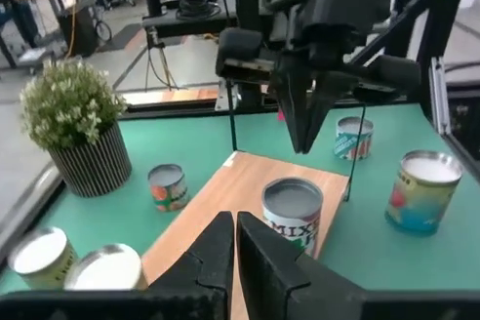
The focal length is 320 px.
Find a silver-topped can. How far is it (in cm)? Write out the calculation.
Pixel: (346, 148)
Edges: (350, 159), (356, 117)
Size in pixels = √((356 − 350)² + (159 − 117)²) = 42 px
True size ≈ 8.0 cm
Distance from the camera = focal length × true size ÷ size in pixels = 320 × 8.0 ÷ 42 = 61.0 cm
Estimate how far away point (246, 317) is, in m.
0.331
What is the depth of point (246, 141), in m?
0.664
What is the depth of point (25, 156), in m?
2.571
